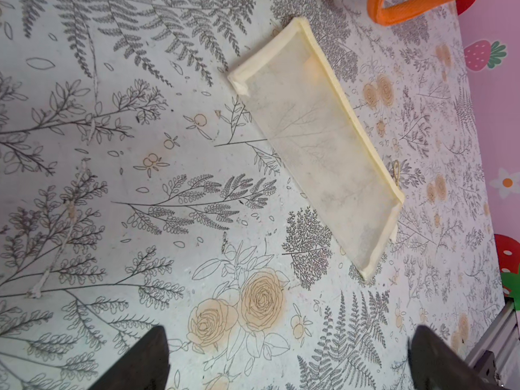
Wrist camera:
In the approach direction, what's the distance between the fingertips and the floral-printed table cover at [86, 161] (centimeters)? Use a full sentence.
Along where the gripper points, the separation between its tips and the floral-printed table cover is 7.5 cm.
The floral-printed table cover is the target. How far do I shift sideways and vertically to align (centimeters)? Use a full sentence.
Aiming the tool tip at the floral-printed table cover without moving forward requires 11.0 cm left and 2.6 cm up.
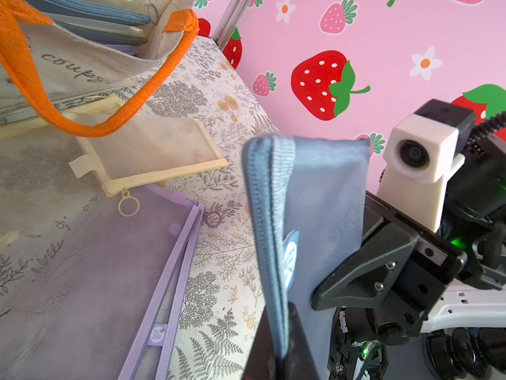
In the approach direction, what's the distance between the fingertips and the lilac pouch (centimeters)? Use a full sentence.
Along where the gripper points, the separation between its tips and the lilac pouch is 9.1 cm.
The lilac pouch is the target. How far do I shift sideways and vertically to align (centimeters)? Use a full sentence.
Aiming the tool tip at the lilac pouch without moving forward requires 20.4 cm left and 13.7 cm down.
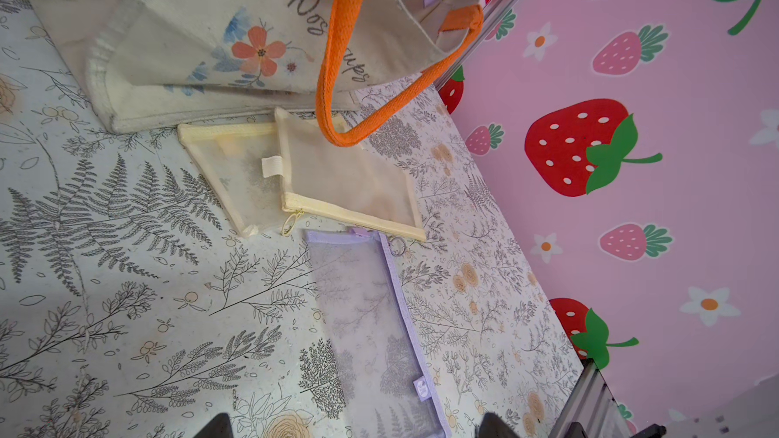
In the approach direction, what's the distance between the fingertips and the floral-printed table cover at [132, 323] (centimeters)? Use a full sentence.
Along where the gripper points, the separation between its tips and the floral-printed table cover is 9.7 cm.
